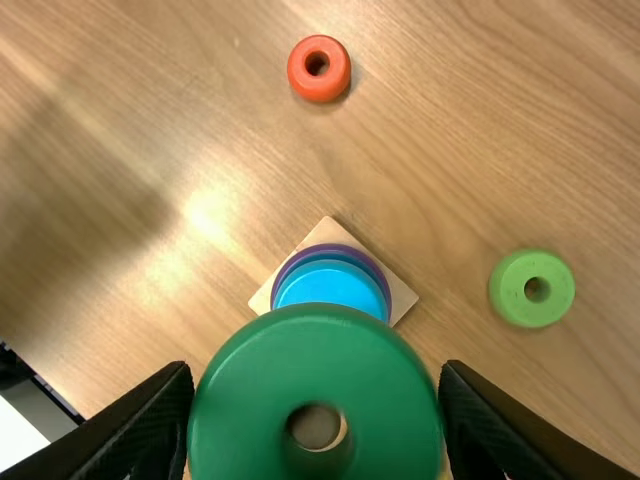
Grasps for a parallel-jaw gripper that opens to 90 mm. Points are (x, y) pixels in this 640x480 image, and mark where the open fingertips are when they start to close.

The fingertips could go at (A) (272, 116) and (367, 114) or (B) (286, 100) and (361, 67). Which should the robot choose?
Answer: B

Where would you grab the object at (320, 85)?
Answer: [[275, 83], [364, 65]]

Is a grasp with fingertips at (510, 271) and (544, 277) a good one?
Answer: No

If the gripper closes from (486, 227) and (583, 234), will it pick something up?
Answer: No

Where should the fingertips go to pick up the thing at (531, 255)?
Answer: [[506, 335], [542, 237]]

